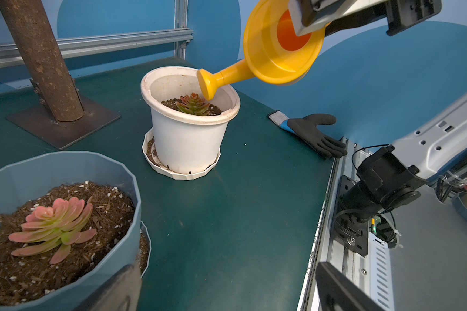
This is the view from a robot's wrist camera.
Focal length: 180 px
In the left-right direction, how far is the yellow watering can at (x=281, y=55) from the fingers in centimeters? Count right as positive. Answer: +6.4
Tell me the distance between the camera and the yellow watering can at (x=281, y=55). In centimeters, please. Answer: 22.0
Forward distance along the approach axis, fingertips to the small red-green succulent at (x=193, y=105) in centimeters? Answer: 26.6
What's the fingertip-to-target distance if the target is the white pot at (x=187, y=134) in centimeters? Answer: 22.0
